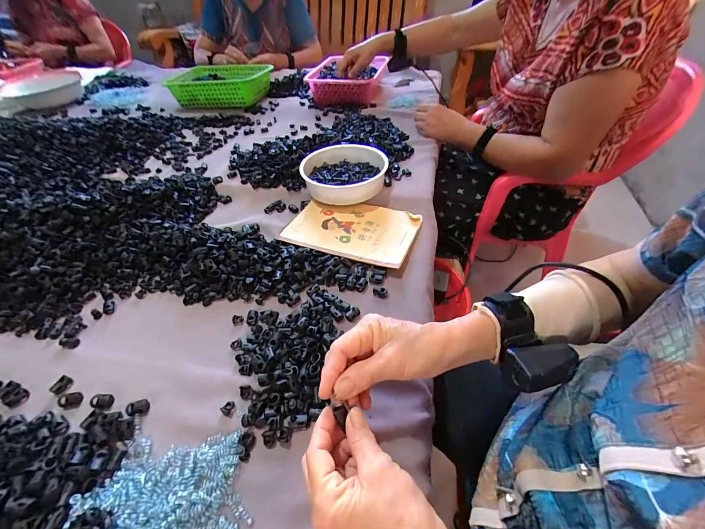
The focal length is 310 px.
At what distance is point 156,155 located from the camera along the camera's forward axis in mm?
750

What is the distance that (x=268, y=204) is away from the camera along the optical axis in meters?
0.605

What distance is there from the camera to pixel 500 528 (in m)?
0.303

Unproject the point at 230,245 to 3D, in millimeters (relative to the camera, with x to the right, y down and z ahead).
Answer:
(-189, -30, 486)

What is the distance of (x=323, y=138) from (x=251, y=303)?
415mm

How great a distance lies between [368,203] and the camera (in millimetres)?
582

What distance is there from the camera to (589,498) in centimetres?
23.3

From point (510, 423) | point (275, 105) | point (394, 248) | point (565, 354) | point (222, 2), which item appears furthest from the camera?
point (222, 2)

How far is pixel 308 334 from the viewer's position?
1.260 feet

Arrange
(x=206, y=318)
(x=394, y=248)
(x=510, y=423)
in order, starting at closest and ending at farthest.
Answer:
(x=510, y=423) < (x=206, y=318) < (x=394, y=248)

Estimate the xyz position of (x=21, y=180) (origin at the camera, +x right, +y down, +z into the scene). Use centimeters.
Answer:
(-61.8, -15.8, 58.4)

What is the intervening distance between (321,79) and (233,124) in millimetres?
295

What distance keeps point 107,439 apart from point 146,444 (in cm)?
3.7

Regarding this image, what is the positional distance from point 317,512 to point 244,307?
28.0 centimetres

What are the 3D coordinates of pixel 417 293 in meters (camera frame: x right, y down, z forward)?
(0.092, 0.041, 0.440)

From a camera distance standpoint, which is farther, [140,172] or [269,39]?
[269,39]

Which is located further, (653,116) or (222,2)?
(222,2)

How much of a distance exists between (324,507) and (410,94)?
1.102m

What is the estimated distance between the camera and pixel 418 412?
32.2 cm

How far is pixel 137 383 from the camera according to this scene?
363 mm

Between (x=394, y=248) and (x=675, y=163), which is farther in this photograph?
(x=675, y=163)

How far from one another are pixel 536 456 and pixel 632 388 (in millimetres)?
97

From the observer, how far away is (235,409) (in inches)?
12.98
